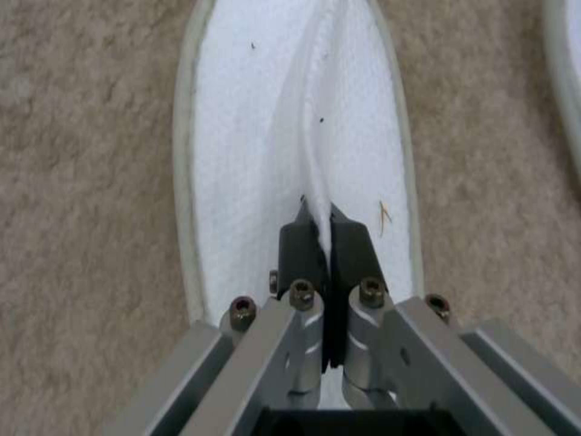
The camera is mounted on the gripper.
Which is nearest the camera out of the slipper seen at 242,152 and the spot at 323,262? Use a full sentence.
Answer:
In this photo, of the slipper seen at 242,152 and the spot at 323,262, the one closer to the camera is the spot at 323,262.
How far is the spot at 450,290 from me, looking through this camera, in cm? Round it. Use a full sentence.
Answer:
The estimated depth of the spot at 450,290 from the camera is 14 cm.
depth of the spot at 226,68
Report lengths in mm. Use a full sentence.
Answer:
The z-distance from the camera to the spot at 226,68 is 144 mm.
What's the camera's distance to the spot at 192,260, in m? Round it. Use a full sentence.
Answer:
The spot at 192,260 is at a depth of 0.13 m.
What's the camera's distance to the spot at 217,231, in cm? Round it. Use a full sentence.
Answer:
The range from the camera to the spot at 217,231 is 13 cm.
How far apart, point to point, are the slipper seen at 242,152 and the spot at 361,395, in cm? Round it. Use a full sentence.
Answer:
distance from the slipper seen at 242,152 to the spot at 361,395 is roughly 9 cm
